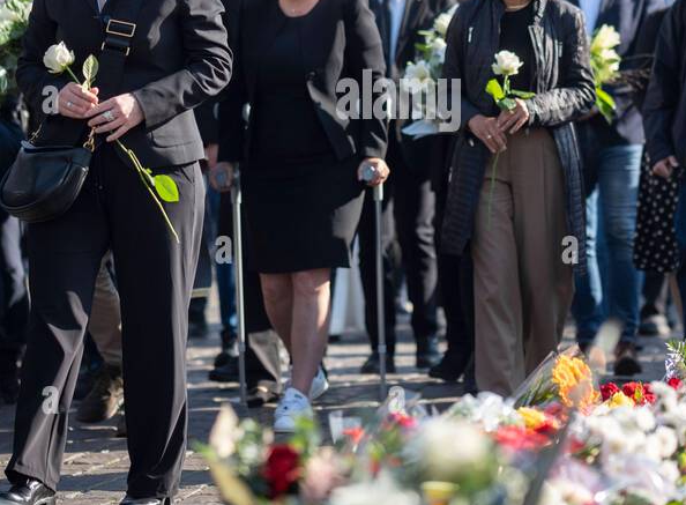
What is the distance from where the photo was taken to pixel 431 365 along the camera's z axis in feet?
32.3

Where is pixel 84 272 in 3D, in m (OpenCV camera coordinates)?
(-0.84, 0.06, 6.04)

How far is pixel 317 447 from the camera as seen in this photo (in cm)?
320

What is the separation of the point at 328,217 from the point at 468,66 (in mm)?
934

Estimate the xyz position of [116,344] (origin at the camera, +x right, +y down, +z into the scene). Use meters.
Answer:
(-1.01, 0.41, 8.29)

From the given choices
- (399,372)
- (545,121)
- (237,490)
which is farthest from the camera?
(399,372)

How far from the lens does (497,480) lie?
9.94ft

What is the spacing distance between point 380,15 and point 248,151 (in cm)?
219

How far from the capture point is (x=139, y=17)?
19.9 feet

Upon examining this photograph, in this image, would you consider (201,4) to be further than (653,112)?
No

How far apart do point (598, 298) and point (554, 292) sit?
5.51ft

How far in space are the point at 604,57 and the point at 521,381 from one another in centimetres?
198

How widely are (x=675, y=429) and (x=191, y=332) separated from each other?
7.33 meters

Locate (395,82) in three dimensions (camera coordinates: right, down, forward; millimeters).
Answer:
(265, -856, 9292)

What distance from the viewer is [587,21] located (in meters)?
9.75

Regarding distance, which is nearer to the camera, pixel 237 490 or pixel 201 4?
pixel 237 490

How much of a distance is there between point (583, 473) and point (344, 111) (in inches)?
168

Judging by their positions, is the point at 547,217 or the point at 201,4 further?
the point at 547,217

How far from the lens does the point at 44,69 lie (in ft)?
20.4

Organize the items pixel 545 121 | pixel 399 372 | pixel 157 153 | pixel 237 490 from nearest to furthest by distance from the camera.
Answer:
1. pixel 237 490
2. pixel 157 153
3. pixel 545 121
4. pixel 399 372

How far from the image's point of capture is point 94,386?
27.5 feet

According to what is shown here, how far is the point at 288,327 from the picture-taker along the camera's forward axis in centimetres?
791

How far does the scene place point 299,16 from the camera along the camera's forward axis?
7838 millimetres
